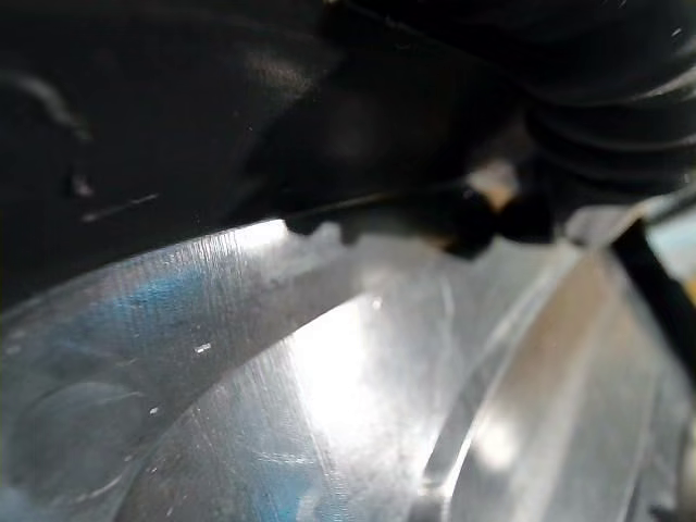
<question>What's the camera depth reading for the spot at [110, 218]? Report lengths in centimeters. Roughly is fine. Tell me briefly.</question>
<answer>From where the picture was taken, the spot at [110, 218] is about 10 centimeters away.</answer>
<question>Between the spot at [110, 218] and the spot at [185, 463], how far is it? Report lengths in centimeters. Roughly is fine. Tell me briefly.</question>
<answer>distance from the spot at [185, 463] to the spot at [110, 218] is roughly 8 centimeters</answer>
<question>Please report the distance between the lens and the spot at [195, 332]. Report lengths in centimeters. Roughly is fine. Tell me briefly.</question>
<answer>From where the picture was taken, the spot at [195, 332] is about 8 centimeters away.</answer>
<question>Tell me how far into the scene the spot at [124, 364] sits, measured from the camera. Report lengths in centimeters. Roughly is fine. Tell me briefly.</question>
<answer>The camera sees the spot at [124, 364] at a depth of 7 centimeters.</answer>
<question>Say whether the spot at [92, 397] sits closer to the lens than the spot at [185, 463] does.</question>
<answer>yes</answer>
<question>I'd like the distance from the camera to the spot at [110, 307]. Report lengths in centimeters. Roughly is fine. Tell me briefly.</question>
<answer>The range from the camera to the spot at [110, 307] is 8 centimeters.</answer>
